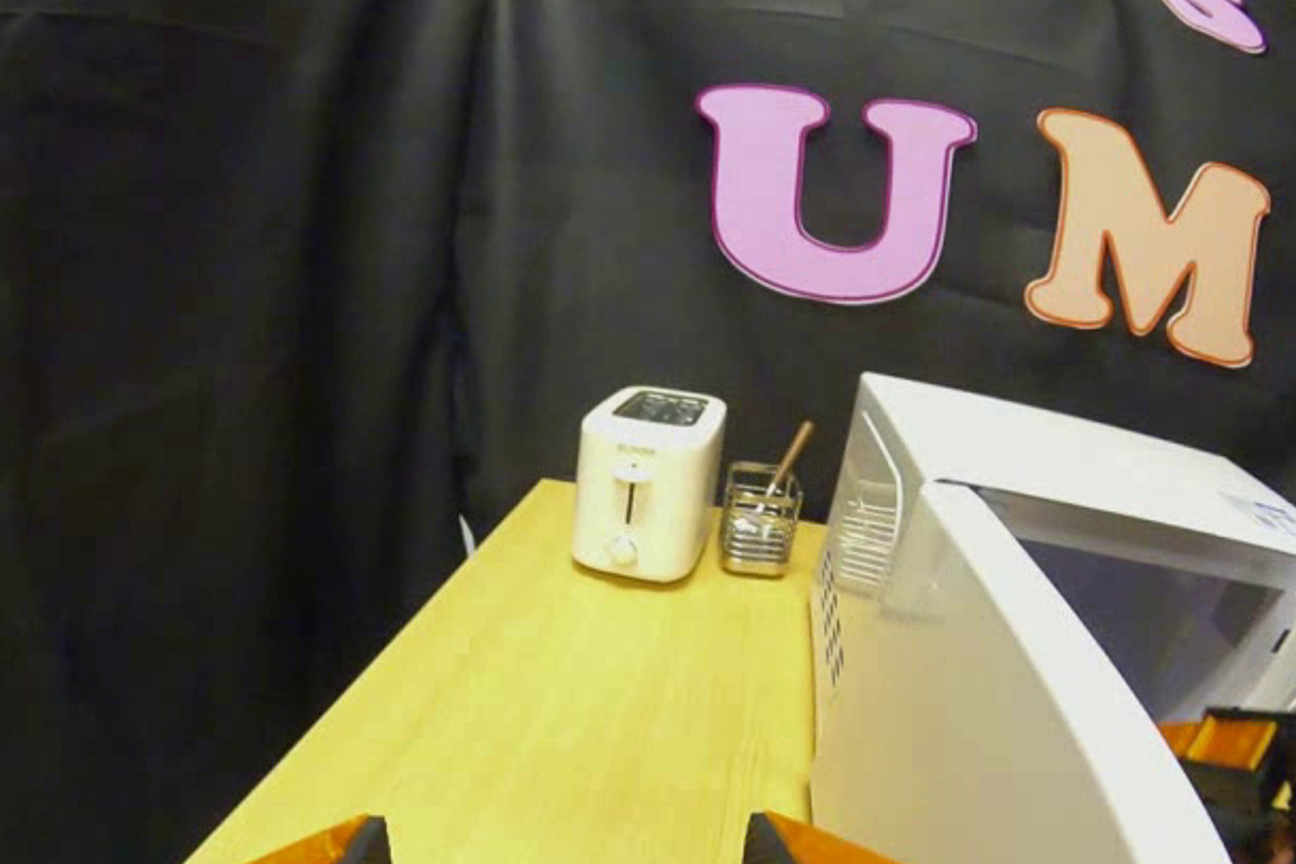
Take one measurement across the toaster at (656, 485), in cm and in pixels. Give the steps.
Real size ~ 12.8 cm
Edges: (576, 474), (715, 494)
Size in pixels = sqrt((715 - 576)**2 + (494 - 474)**2) = 140 px
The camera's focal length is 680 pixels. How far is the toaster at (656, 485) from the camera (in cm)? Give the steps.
Depth = focal length * real size / size in pixels = 680 * 12.8 / 140 = 62.2 cm
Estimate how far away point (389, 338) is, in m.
0.72
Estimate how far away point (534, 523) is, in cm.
72.7
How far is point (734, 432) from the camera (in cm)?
81.0
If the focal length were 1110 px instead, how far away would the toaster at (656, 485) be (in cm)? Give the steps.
Depth = focal length * real size / size in pixels = 1110 * 12.8 / 140 = 101.5 cm
